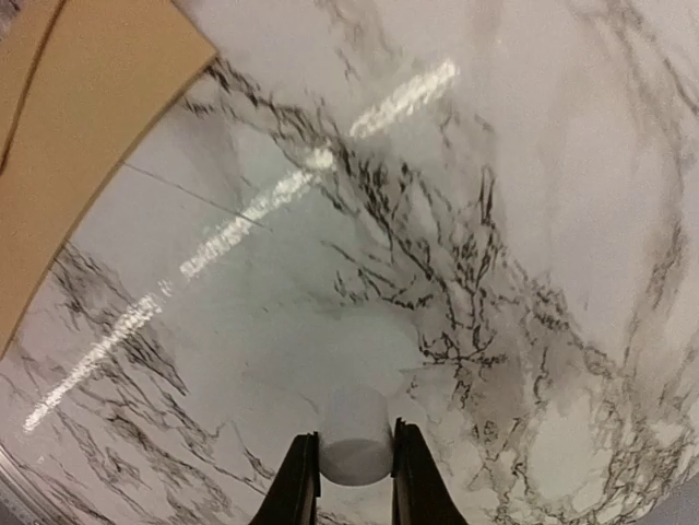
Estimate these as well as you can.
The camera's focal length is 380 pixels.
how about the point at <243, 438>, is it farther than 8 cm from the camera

yes

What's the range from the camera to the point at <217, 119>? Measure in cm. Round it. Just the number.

12

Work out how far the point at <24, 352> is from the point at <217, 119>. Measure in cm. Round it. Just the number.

17

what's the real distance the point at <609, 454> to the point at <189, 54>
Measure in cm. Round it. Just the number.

28

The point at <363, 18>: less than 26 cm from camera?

yes

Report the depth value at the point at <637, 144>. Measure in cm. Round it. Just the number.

12

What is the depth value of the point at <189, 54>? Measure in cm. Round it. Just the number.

12

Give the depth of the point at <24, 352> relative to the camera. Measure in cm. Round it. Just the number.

16

